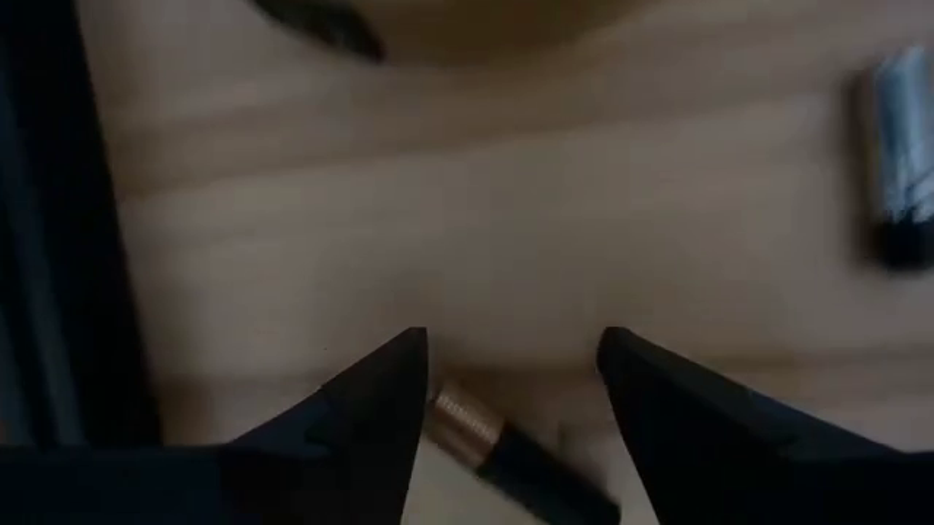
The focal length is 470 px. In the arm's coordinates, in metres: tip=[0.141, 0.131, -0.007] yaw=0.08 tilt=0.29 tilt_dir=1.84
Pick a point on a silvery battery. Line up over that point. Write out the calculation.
Silvery battery: pixel (898, 161)
Spot straight below the gripper: (513, 345)
Error right in the image ≈ 0.080 m
Error up in the image ≈ 0.042 m
Image right, in the arm's axes = (cos(yaw), sin(yaw)) = (cos(0.08), sin(0.08)) = (0.997, 0.080)
Image up, in the arm's axes = (-sin(yaw), cos(yaw)) = (-0.080, 0.997)
Move = error right · image right + error up · image up = 0.080 · (0.997, 0.080) + 0.042 · (-0.080, 0.997) = (0.076, 0.048) m
Target = tip + move = (0.141, 0.131) + (0.076, 0.048) = (0.217, 0.179) m
Length of the move = √(0.076² + 0.048²) = 0.090 m
Lined up before moving (within 0.02 m)? 0.090 ≥ 0.02, so no
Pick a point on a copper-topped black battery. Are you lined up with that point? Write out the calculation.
Copper-topped black battery: pixel (496, 452)
Spot straight below the gripper: (513, 345)
Error right in the image ≈ -0.004 m
Error up in the image ≈ -0.022 m
Image right, in the arm's axes = (cos(yaw), sin(yaw)) = (cos(0.08), sin(0.08)) = (0.997, 0.080)
Image up, in the arm's axes = (-sin(yaw), cos(yaw)) = (-0.080, 0.997)
Move = error right · image right + error up · image up = -0.004 · (0.997, 0.080) + (-0.022) · (-0.080, 0.997) = (-0.002, -0.022) m
Target = tip + move = (0.141, 0.131) + (-0.002, -0.022) = (0.139, 0.109) m
Length of the move = √((-0.002)² + (-0.022)²) = 0.022 m
Lined up (within 0.02 m)? 0.022 ≥ 0.02, so no
